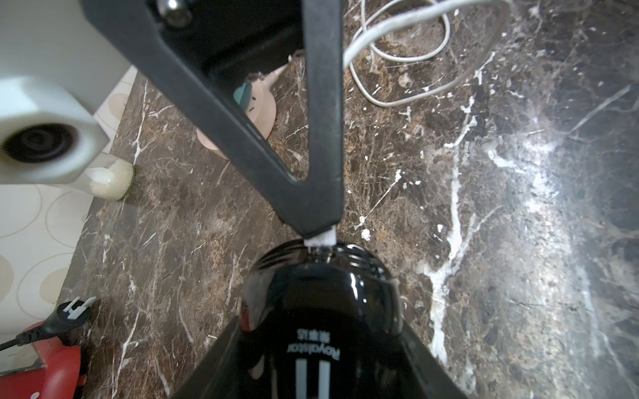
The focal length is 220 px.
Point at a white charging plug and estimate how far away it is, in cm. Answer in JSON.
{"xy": [320, 239], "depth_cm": 7.2}
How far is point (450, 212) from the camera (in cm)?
17.5
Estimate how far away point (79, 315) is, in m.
0.295
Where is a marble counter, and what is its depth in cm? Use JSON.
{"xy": [484, 207], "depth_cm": 16.7}
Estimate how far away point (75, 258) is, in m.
0.370
